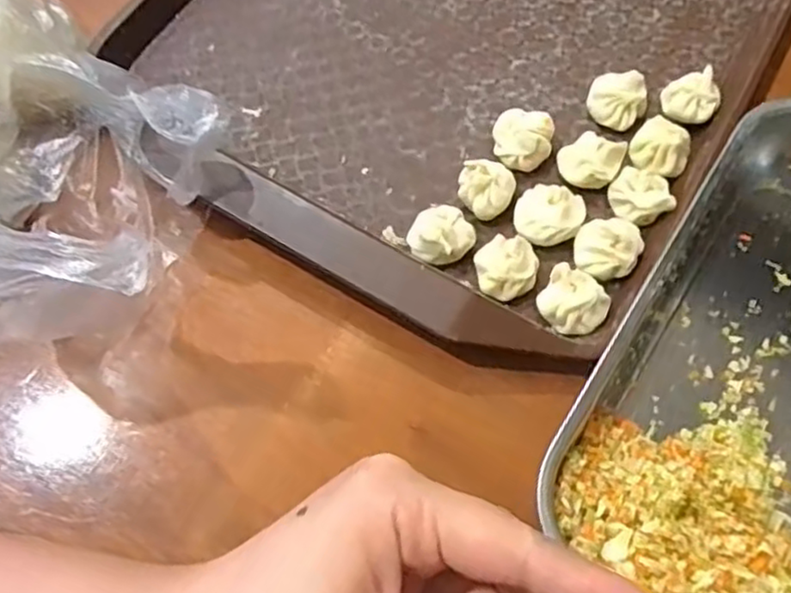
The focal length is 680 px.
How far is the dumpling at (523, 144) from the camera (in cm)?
34.3
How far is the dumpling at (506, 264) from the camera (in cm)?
31.7
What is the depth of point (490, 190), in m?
0.324
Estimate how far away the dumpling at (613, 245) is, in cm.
32.3
